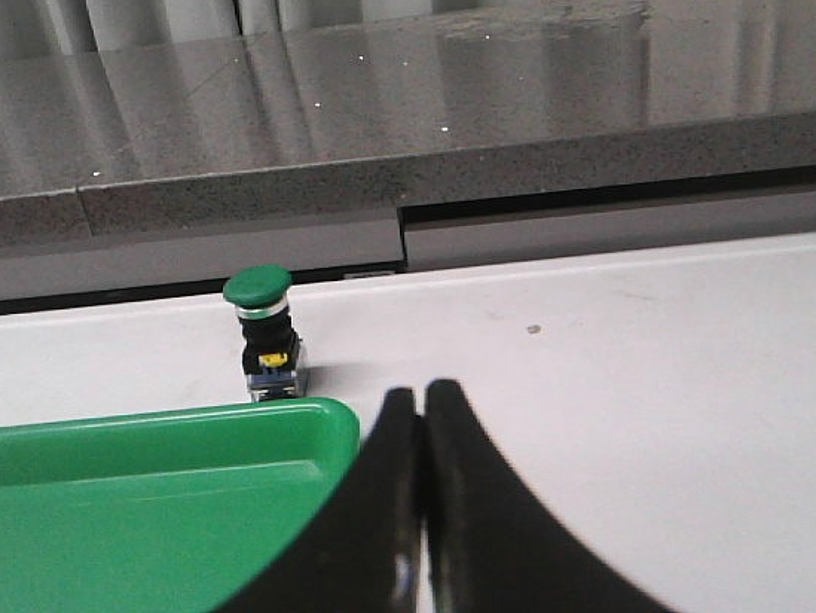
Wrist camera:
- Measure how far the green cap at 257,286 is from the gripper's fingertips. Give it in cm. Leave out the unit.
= 30
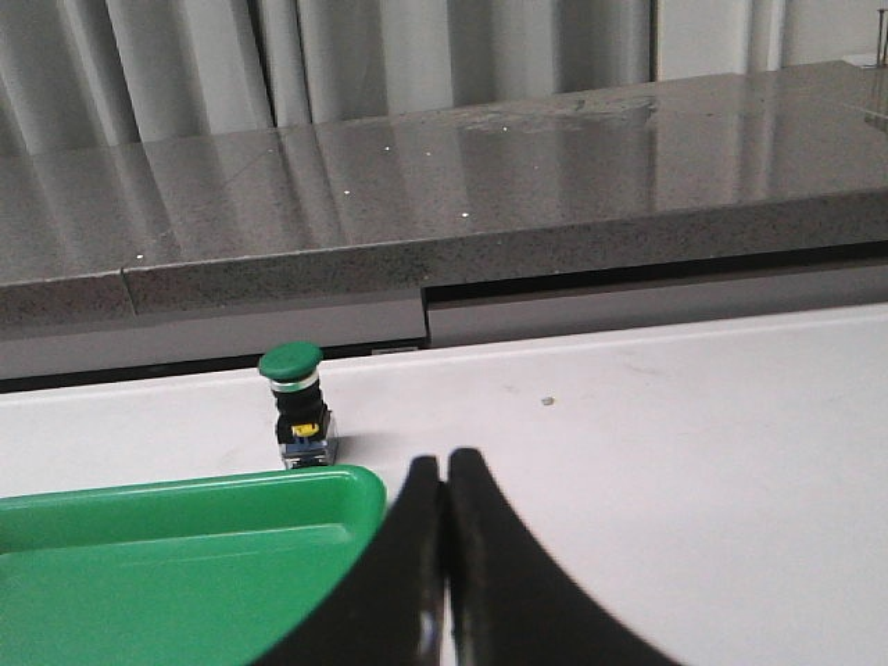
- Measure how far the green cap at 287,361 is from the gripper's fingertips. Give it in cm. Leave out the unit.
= 30
